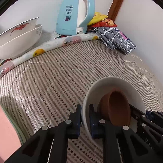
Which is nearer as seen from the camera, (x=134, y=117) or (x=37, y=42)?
(x=134, y=117)

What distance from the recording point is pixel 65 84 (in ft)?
0.549

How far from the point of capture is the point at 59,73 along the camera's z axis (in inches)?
7.20

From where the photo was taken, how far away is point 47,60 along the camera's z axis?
0.199 metres

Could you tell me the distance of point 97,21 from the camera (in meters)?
0.343

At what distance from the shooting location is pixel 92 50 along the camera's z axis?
0.268 m

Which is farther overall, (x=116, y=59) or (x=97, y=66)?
(x=116, y=59)

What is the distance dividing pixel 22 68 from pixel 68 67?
0.438ft

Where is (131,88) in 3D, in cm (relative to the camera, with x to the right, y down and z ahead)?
(9.5, 1.2, 12.5)

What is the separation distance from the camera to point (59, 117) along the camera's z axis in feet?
0.418

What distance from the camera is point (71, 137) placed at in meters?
0.061

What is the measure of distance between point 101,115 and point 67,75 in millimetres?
125

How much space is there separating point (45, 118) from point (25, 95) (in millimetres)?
69

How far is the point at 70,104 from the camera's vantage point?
0.145 m

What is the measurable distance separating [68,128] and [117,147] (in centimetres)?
5.0

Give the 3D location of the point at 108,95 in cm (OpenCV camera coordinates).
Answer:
(3.7, 1.9, 9.9)

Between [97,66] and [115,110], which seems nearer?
[115,110]
